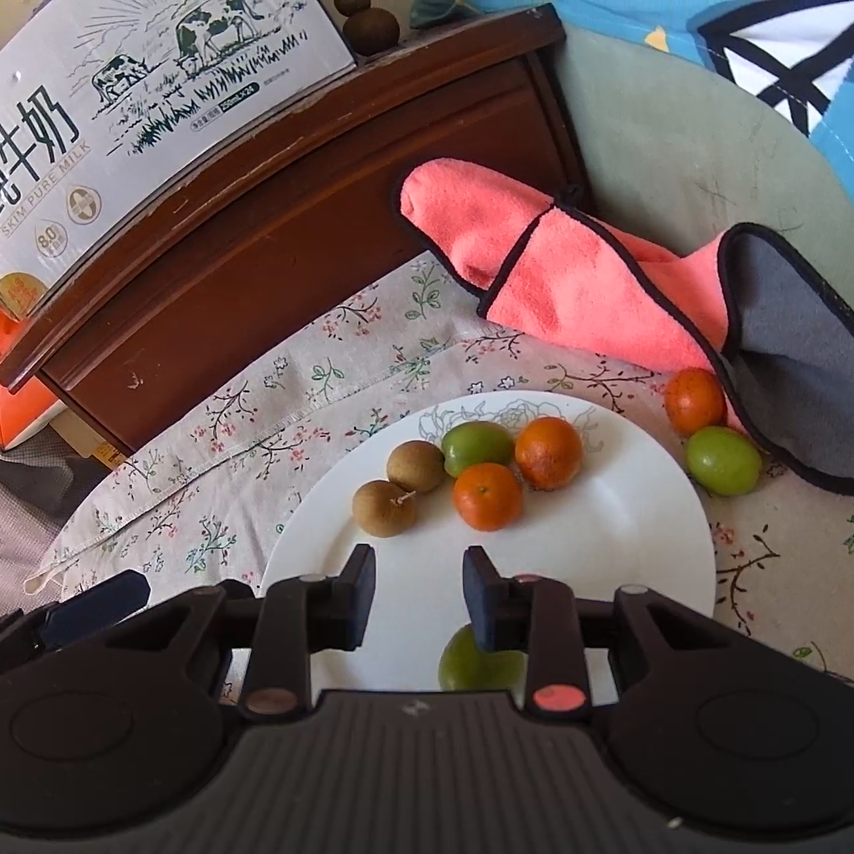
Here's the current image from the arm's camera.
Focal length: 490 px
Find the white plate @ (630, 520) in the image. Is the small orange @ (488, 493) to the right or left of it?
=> left
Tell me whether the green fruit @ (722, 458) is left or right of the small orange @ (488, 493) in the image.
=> right
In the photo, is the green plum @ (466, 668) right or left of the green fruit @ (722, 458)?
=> left
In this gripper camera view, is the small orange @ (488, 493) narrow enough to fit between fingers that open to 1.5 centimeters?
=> no
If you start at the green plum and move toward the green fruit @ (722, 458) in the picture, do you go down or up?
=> up
